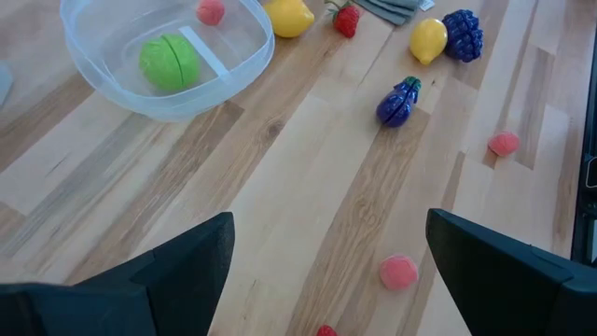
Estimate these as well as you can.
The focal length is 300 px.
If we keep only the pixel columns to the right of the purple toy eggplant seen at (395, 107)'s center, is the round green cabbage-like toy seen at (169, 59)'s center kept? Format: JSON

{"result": "no"}

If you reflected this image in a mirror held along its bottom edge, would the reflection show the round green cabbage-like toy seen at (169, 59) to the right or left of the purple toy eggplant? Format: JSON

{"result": "left"}

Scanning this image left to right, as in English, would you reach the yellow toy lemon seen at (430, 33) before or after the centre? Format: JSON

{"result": "after"}

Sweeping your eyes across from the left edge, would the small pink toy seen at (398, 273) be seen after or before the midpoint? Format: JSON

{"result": "after"}

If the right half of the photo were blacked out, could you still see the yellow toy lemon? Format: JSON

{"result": "no"}

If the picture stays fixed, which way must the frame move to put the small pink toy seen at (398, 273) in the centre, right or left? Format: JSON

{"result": "right"}

